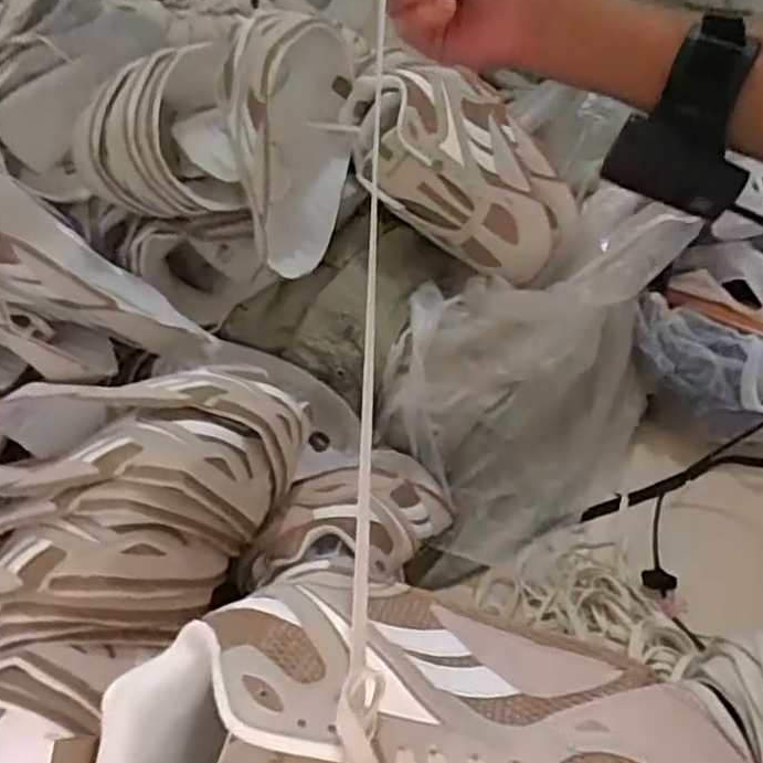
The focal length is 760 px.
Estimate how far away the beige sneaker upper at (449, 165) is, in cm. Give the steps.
Edge pixels: (355, 79), (571, 231)
Physical span ≈ 29.8 cm
Span in pixels = √((571 - 355)² + (231 - 79)²) = 264 px
Depth = focal length × physical span / span in pixels = 760 × 29.8 / 264 = 85.8 cm
